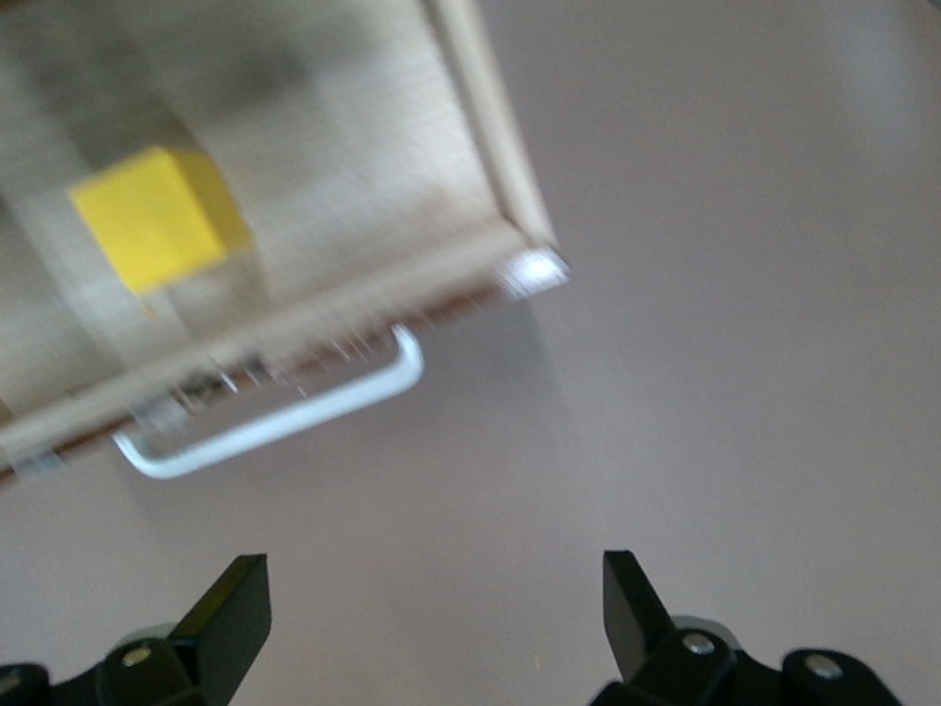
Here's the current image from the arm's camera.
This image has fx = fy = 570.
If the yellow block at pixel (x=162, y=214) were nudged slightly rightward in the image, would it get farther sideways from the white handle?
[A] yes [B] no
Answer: [B]
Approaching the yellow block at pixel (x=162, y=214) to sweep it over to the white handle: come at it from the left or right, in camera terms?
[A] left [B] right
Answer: [A]
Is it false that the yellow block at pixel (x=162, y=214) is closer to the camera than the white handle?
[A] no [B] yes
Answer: [A]
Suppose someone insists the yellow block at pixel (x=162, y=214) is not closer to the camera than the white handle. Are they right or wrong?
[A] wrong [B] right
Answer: [A]
